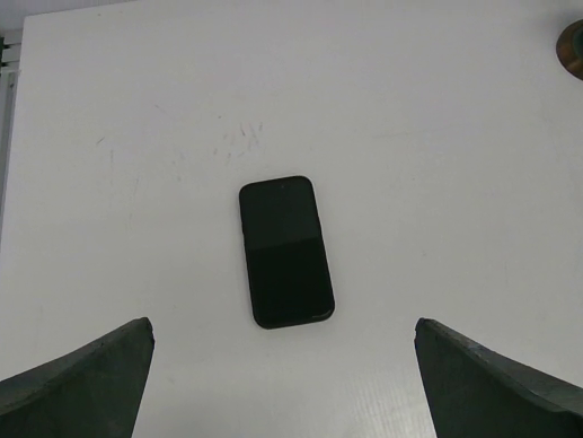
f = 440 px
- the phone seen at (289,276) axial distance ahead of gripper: 183 millimetres
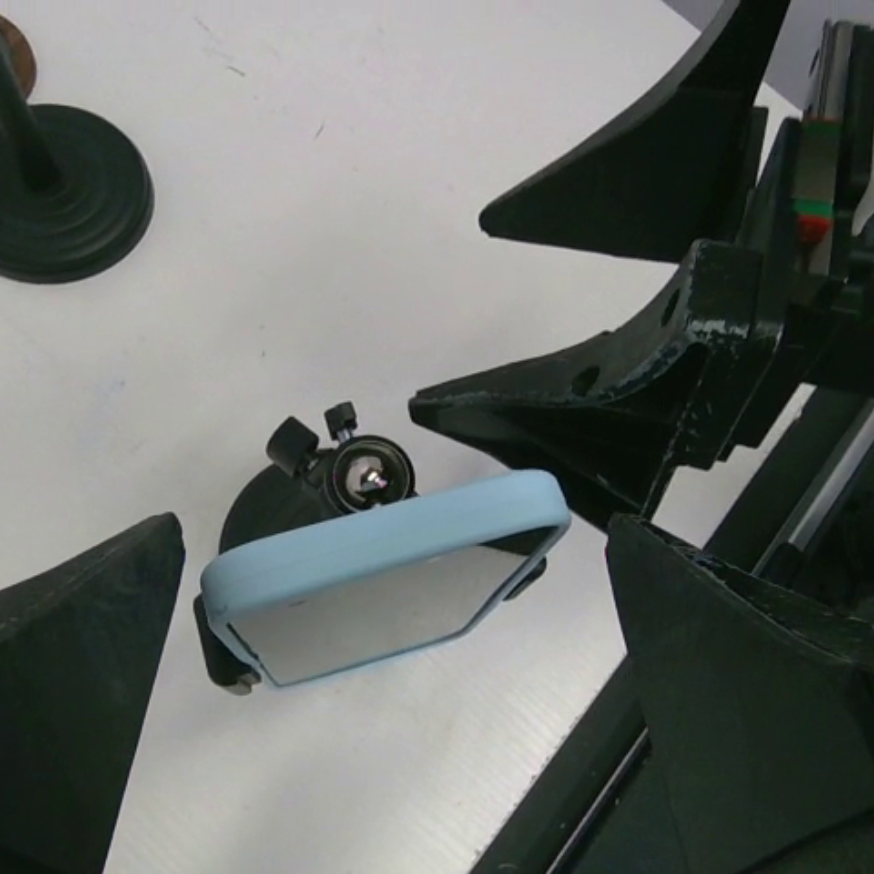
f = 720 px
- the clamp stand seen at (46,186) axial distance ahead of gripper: 279 millimetres
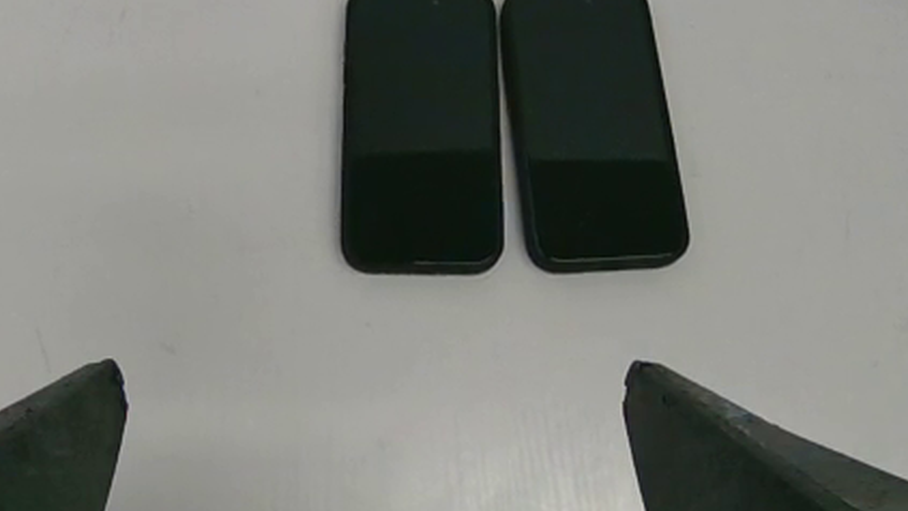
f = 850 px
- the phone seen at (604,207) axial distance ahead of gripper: 197 millimetres
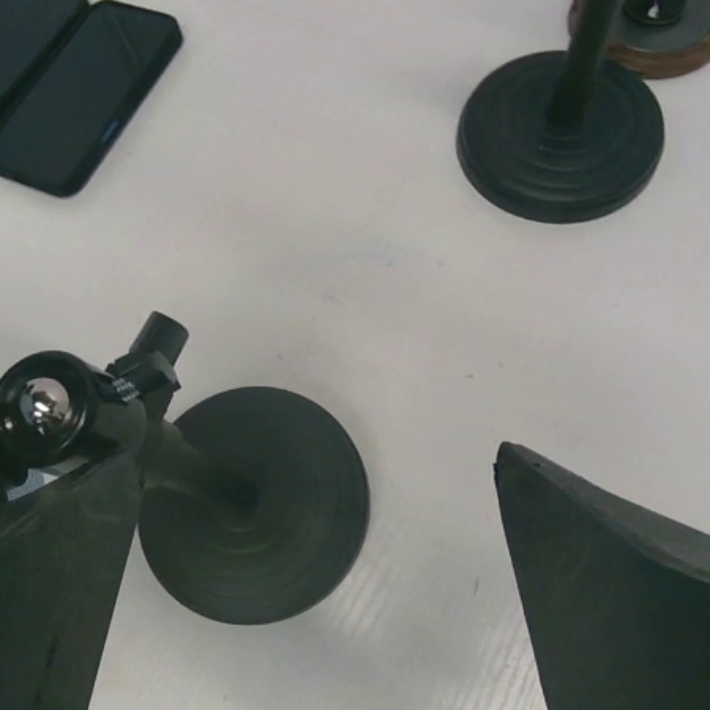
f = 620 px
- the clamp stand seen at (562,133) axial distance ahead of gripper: 237 millimetres
